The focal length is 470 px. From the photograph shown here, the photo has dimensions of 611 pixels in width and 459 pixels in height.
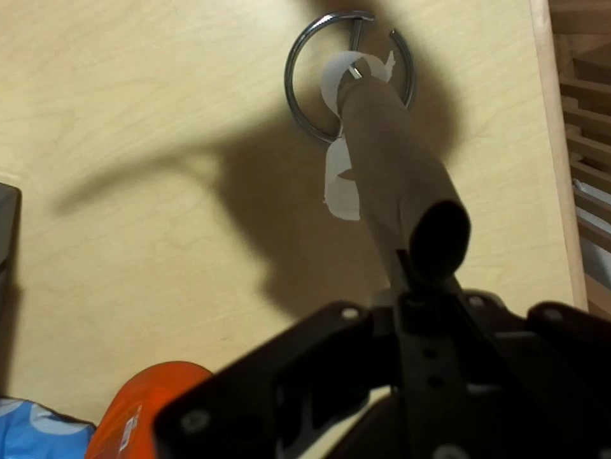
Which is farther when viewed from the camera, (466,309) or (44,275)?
(44,275)

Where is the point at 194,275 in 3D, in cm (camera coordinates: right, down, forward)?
(-13.6, 5.6, 58.5)

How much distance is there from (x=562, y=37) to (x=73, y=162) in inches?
46.65

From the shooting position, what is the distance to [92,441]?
2.017 ft

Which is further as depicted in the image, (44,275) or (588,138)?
(588,138)

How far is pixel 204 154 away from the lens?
516 millimetres

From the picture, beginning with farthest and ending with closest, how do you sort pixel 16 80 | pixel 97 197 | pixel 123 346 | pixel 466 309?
1. pixel 123 346
2. pixel 97 197
3. pixel 16 80
4. pixel 466 309

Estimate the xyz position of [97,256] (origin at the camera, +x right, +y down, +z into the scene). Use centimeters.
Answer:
(-24.5, 3.2, 56.8)

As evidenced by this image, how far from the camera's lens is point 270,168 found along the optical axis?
0.525m

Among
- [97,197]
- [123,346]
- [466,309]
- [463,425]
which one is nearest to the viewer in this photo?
[463,425]

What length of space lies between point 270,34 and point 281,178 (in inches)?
5.93

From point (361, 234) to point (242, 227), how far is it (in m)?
0.143

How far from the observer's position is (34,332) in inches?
24.16

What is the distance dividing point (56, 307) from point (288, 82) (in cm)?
40.0

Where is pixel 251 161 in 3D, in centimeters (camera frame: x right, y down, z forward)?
(-6.0, -7.5, 52.1)

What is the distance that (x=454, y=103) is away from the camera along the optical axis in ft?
1.636

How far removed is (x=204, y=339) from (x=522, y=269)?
43.1 centimetres

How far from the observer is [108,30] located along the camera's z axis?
1.508 feet

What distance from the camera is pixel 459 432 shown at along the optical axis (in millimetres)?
72

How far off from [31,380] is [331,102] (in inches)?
21.45

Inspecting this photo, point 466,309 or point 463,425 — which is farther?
point 466,309

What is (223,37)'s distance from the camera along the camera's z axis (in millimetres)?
464

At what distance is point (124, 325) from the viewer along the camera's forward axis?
2.016 ft
